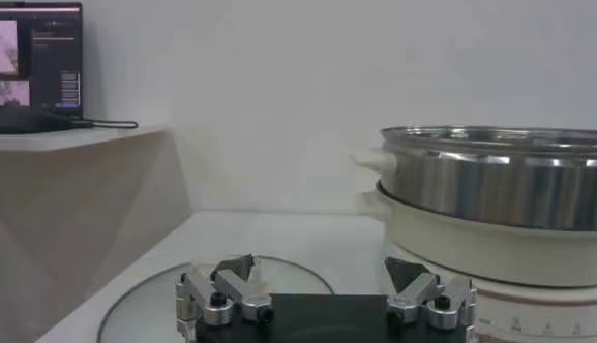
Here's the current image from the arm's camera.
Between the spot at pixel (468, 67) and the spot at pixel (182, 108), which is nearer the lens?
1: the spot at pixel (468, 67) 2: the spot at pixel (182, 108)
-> 1
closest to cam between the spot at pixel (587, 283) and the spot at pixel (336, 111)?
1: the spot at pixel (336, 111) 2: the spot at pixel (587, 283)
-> 2
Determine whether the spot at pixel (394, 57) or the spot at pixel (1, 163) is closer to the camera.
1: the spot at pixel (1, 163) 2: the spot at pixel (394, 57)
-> 2
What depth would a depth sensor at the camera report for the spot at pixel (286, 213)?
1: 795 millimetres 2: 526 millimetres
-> 1
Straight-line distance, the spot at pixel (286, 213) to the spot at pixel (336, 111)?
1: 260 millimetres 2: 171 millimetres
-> 1
